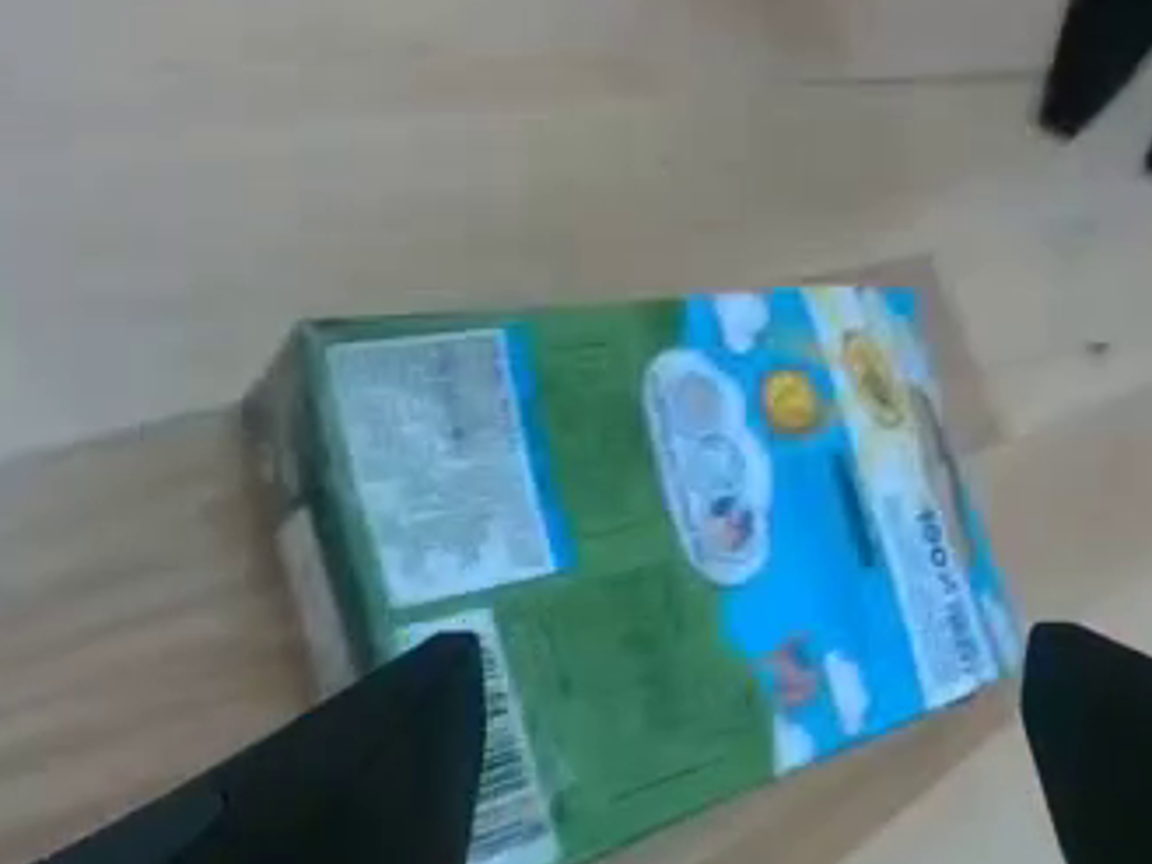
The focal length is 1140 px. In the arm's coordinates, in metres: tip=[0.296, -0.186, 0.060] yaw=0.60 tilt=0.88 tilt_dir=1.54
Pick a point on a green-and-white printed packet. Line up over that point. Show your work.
Green-and-white printed packet: pixel (635, 554)
Where the gripper would land: (558, 714)
Gap right in the picture: about 0.011 m
Gap up in the picture: about 0.022 m
Picture right, in the arm's axes = (cos(yaw), sin(yaw)) = (cos(0.60), sin(0.60)) = (0.825, 0.565)
Picture up, in the arm's axes = (-sin(yaw), cos(yaw)) = (-0.565, 0.825)
Move = gap right * picture right + gap up * picture up = 0.011 * (0.825, 0.565) + 0.022 * (-0.565, 0.825) = (-0.003, 0.024) m
New position = tip + move = (0.296, -0.186) + (-0.003, 0.024) = (0.293, -0.162) m
Length of the move = sqrt((-0.003)^2 + 0.024^2) = 0.024 m
Lined up to begin with (within 0.02 m)? 0.024 >= 0.02, so no
